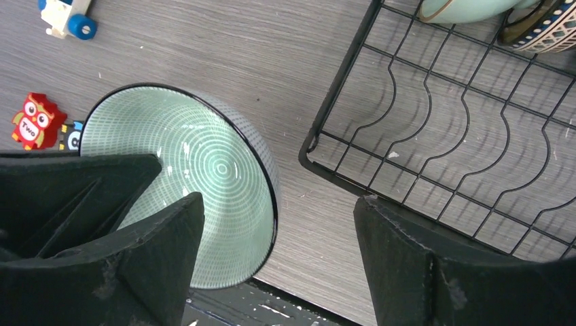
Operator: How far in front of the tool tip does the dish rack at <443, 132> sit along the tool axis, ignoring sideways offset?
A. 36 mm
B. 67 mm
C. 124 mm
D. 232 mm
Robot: C.
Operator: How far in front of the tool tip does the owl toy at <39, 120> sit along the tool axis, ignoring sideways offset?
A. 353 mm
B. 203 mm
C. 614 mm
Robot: B.
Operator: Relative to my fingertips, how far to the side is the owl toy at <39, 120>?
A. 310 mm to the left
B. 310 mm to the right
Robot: A.
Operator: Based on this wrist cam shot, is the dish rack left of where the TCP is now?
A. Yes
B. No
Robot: B.
